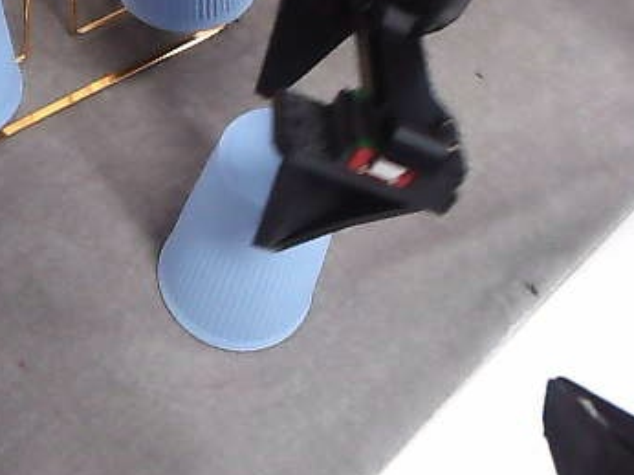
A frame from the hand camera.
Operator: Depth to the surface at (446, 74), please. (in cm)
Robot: 56 cm
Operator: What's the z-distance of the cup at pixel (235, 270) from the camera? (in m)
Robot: 0.38 m
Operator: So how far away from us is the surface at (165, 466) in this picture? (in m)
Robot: 0.38 m
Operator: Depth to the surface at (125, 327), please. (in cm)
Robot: 41 cm
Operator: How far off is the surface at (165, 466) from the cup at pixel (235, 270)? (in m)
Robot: 0.10 m
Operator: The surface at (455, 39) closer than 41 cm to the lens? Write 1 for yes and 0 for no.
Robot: 0
